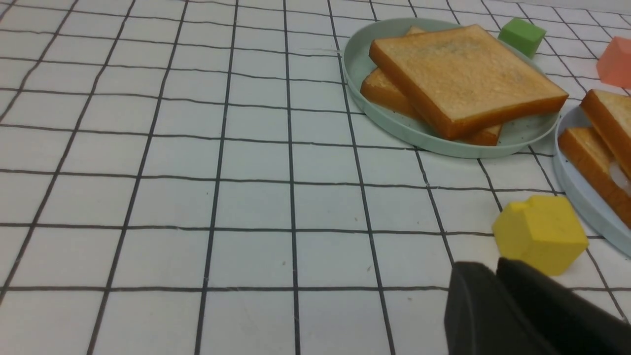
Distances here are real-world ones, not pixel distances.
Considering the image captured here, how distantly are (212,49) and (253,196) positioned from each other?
6.92 inches

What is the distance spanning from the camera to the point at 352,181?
1.004 feet

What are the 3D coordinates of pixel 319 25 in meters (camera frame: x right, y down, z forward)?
(0.001, -0.162, 0.459)

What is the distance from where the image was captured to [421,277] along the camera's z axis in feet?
0.851

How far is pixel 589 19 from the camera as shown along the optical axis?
57.9cm

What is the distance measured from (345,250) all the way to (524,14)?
0.454 m

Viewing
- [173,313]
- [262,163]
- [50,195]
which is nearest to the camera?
[173,313]

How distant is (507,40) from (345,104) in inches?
7.74

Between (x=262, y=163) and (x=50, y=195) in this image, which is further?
(x=262, y=163)

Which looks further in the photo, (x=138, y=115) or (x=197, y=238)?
(x=138, y=115)

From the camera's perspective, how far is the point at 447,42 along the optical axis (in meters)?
0.388

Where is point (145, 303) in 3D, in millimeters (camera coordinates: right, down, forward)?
(-86, 60, 222)

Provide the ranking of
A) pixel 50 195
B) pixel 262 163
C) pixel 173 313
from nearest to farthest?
pixel 173 313 < pixel 50 195 < pixel 262 163

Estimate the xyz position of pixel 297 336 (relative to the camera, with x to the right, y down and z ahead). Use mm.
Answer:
(-11, 76, 222)

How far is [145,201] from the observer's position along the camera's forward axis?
26.6 cm

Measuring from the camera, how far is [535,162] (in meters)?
0.350

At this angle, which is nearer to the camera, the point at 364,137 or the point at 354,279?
the point at 354,279

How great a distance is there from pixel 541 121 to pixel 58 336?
1.190ft

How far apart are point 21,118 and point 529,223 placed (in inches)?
12.85

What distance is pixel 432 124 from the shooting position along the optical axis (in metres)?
0.332

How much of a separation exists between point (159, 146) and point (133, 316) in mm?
123

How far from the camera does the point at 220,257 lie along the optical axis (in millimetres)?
247

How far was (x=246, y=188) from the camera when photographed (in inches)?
11.27
